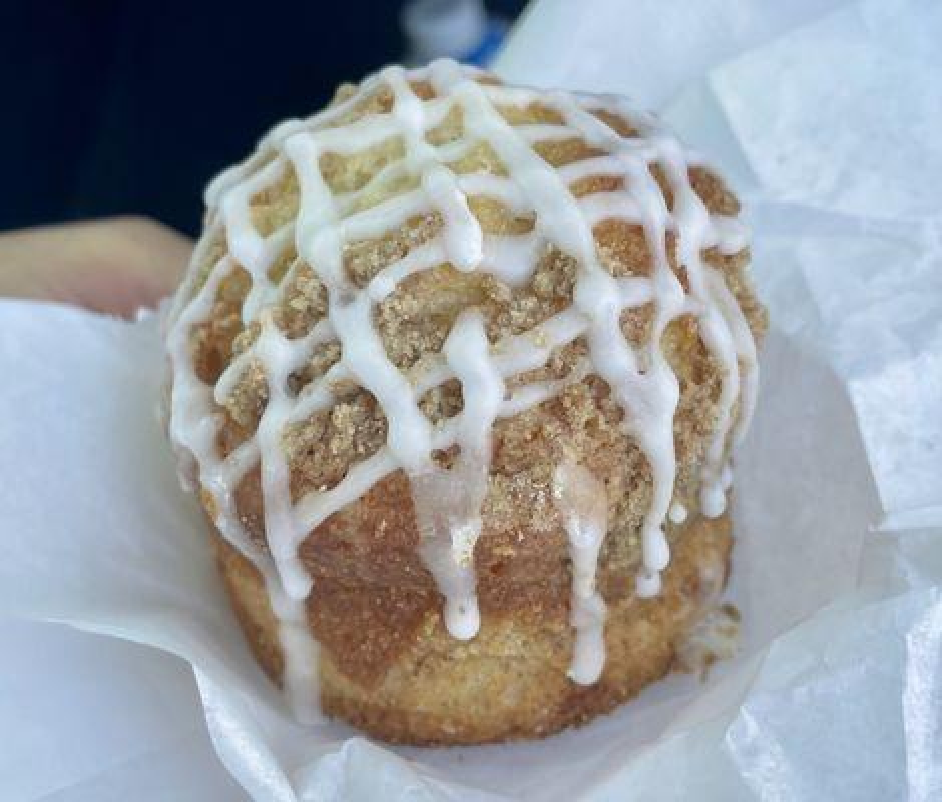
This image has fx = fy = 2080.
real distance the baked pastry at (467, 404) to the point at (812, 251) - 82 millimeters
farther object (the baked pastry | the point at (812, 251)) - The point at (812, 251)
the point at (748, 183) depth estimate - 335 millimeters
